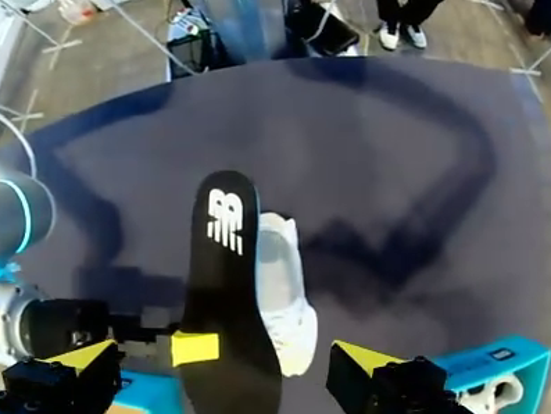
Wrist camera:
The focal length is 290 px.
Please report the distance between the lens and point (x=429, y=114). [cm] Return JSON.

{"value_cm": 55.1}

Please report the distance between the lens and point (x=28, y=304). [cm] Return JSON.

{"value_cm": 19.5}

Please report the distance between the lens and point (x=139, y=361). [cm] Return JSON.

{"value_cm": 51.4}

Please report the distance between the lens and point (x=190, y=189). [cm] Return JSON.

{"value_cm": 55.7}

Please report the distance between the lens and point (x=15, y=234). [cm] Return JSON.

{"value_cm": 23.9}

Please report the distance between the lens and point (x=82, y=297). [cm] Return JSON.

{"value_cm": 53.9}

